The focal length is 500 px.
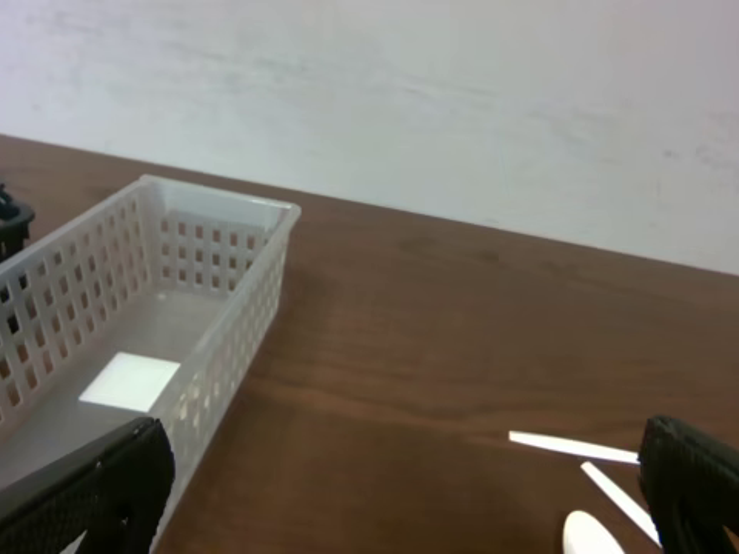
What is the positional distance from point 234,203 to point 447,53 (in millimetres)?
302

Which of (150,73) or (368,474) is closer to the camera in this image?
(368,474)

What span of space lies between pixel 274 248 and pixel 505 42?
0.357 m

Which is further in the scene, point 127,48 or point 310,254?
point 127,48

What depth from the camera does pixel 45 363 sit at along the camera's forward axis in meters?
0.317

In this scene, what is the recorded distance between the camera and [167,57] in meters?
0.564

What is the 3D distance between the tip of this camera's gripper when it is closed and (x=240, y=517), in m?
0.197

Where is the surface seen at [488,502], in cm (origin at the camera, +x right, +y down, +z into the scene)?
(6.9, 12.9, 28.3)

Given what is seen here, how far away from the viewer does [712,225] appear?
22.94 inches

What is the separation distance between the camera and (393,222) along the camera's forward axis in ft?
1.934

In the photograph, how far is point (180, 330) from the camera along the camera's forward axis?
0.367m

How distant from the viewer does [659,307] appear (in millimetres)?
508

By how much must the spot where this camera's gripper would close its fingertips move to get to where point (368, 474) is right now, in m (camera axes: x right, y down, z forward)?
(-0.005, 0.079, 0.193)

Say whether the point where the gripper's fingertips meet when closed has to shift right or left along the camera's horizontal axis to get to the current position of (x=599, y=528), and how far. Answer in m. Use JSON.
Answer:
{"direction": "right", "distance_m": 0.124}

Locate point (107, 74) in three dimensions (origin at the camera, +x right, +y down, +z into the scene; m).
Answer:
(-0.299, -0.232, 0.582)

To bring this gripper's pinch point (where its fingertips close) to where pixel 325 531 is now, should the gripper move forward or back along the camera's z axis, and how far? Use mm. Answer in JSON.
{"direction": "forward", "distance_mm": 161}

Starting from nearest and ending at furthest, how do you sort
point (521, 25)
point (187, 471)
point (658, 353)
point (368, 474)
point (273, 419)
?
point (187, 471)
point (368, 474)
point (273, 419)
point (658, 353)
point (521, 25)

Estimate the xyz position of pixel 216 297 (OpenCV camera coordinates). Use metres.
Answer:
(-0.120, 0.016, 0.402)

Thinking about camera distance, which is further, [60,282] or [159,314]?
[159,314]

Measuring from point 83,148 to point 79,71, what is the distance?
0.093 metres

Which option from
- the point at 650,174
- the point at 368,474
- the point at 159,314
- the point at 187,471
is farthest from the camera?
the point at 650,174

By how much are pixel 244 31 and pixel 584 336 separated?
0.467m

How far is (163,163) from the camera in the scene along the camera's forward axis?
63.0 centimetres

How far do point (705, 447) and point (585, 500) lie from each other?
25.4 cm

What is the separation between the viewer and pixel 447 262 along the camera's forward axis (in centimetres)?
52.2

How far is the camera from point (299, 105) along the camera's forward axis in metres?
0.572

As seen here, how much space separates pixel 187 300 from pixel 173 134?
29.9cm
